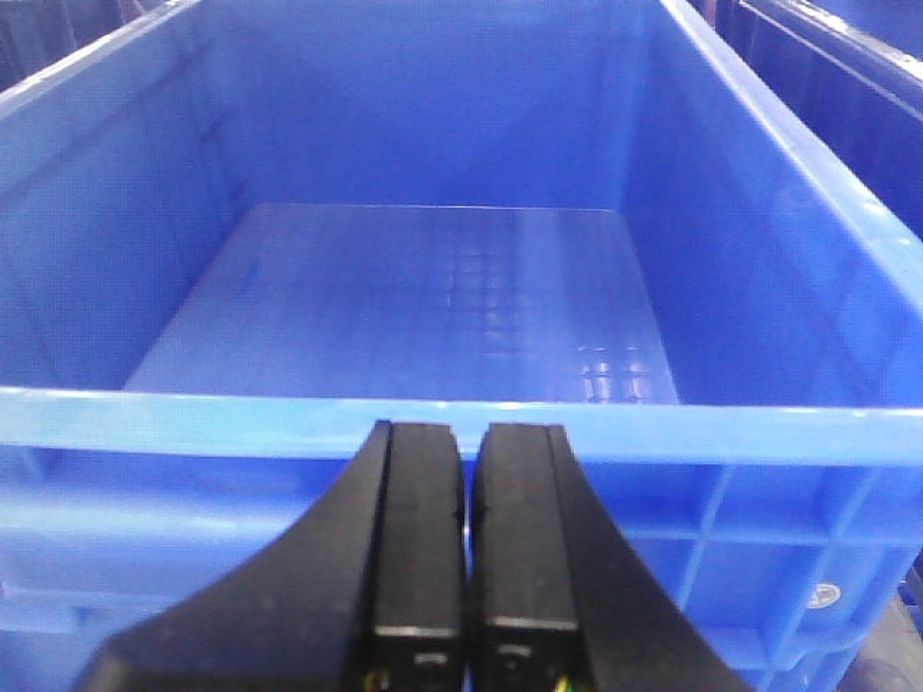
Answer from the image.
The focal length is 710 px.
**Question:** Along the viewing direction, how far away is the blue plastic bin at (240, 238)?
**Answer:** 516 millimetres

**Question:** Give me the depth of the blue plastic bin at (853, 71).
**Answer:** 355 millimetres

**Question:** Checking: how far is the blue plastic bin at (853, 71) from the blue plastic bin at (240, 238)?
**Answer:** 391 millimetres

